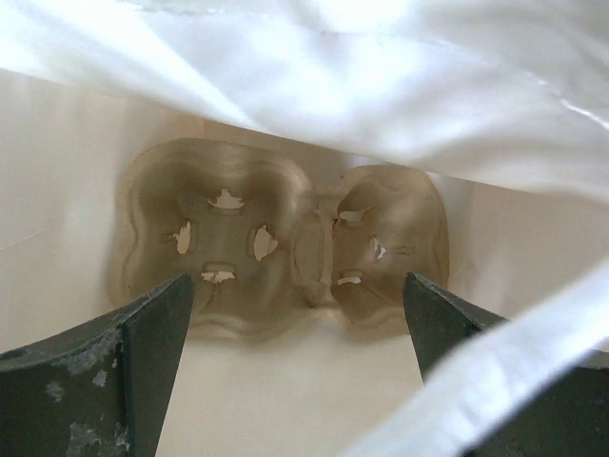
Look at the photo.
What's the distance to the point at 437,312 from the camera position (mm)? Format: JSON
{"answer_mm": 112}
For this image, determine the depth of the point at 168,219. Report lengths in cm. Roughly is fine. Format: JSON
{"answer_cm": 20}
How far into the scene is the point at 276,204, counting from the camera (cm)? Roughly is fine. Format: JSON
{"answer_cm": 21}
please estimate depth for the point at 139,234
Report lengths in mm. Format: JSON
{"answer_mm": 184}
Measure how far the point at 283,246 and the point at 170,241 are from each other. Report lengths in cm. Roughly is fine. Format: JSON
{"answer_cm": 6}
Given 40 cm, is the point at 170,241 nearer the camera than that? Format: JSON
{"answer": true}
